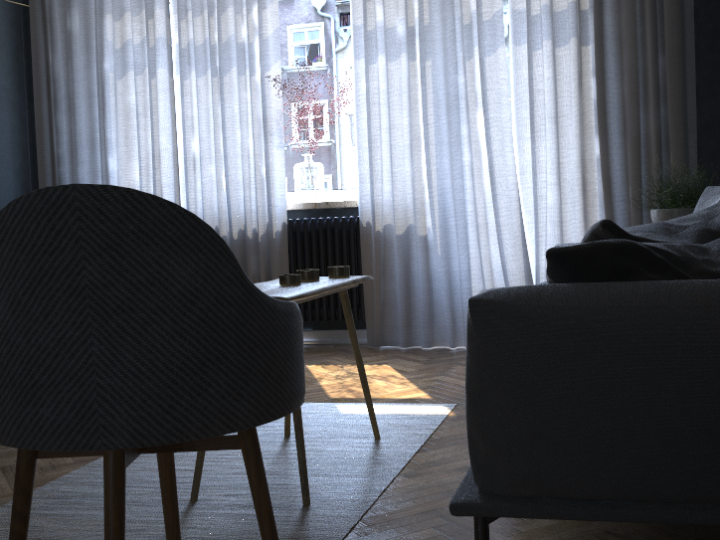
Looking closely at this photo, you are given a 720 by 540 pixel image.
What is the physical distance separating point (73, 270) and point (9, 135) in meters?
4.50

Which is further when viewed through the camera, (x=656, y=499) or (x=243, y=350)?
(x=243, y=350)

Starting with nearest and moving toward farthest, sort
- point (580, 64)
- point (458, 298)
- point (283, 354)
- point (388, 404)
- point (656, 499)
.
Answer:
point (656, 499) → point (283, 354) → point (388, 404) → point (580, 64) → point (458, 298)

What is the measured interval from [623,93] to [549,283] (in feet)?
10.2

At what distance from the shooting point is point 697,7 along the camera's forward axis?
4526 millimetres

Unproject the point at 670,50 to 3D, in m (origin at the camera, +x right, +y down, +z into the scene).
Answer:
(1.58, -1.12, 4.38)

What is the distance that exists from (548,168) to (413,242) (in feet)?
2.77

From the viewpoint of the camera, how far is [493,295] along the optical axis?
1543 millimetres

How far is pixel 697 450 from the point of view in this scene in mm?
1422

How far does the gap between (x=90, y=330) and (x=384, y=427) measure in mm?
1714

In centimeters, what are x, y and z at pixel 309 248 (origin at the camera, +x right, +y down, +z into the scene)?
(-29, -13, 513)

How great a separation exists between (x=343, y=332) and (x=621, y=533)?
10.9 ft

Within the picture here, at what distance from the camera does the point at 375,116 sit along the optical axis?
4852 mm

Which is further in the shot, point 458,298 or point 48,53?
point 48,53

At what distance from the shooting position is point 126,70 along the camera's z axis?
5.36 metres

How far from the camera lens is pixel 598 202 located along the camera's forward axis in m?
4.54

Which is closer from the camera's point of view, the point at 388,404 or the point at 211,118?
the point at 388,404

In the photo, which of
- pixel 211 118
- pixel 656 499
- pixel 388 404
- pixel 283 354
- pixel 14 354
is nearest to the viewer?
pixel 656 499

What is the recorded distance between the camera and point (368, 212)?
4946 mm

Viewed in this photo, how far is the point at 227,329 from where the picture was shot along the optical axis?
1.60 meters

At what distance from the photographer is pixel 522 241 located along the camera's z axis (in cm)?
468

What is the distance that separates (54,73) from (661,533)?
473cm

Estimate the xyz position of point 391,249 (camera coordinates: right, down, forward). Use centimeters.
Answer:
(18, -12, 493)
